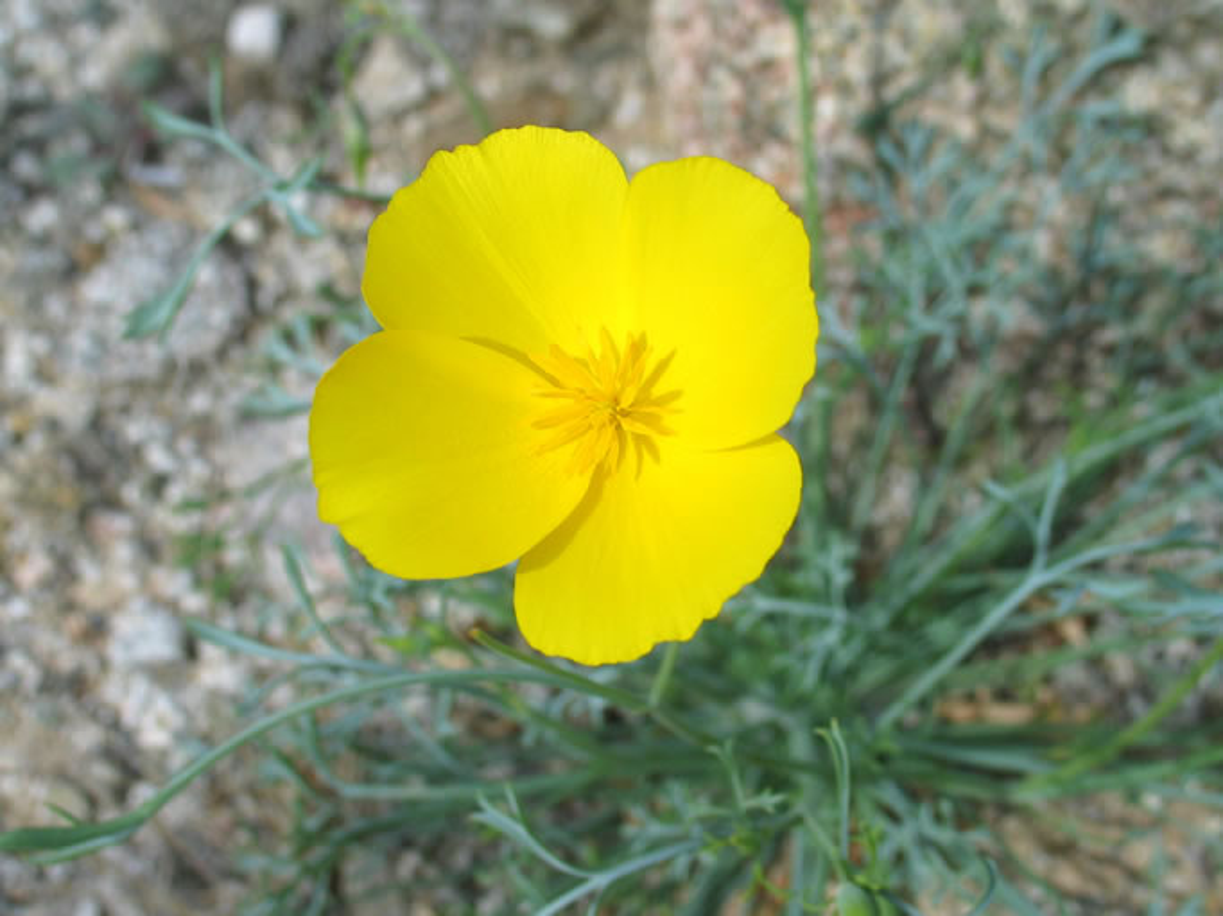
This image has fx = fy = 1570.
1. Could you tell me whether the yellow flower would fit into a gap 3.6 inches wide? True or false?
True.
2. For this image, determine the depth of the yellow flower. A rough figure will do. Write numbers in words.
Five inches.
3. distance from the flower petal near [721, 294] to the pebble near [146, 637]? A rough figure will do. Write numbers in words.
Four inches.
